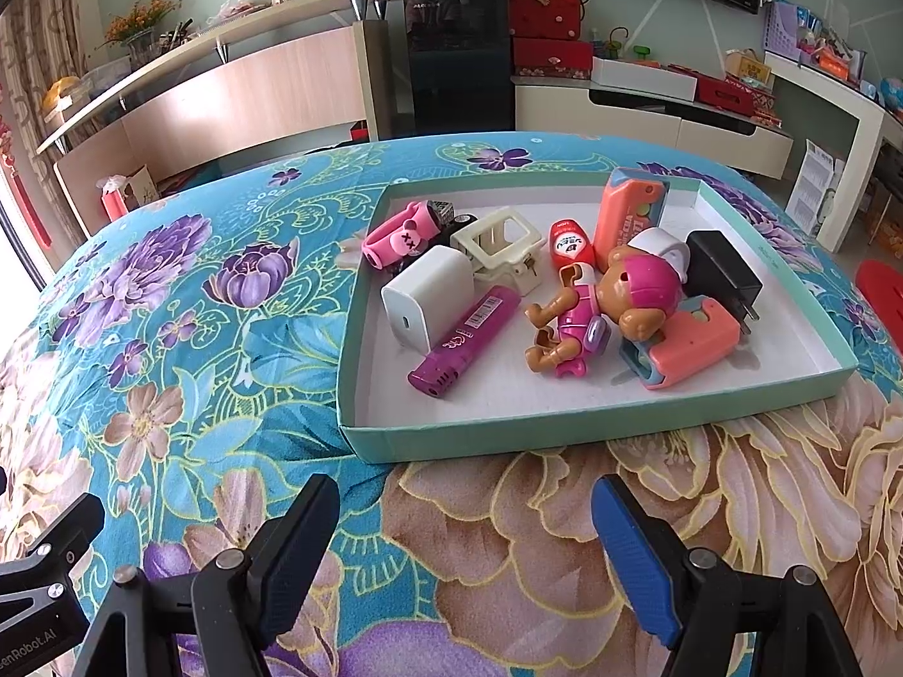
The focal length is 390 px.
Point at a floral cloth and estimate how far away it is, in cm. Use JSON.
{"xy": [465, 624], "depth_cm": 12.6}
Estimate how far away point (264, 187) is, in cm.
37.5
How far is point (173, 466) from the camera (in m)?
0.171
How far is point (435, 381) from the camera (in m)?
0.185
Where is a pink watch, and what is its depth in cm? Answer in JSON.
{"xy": [405, 234], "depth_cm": 20.2}
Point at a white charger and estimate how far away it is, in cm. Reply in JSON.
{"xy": [426, 298], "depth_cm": 18.2}
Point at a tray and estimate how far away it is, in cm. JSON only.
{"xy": [797, 358], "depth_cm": 18.6}
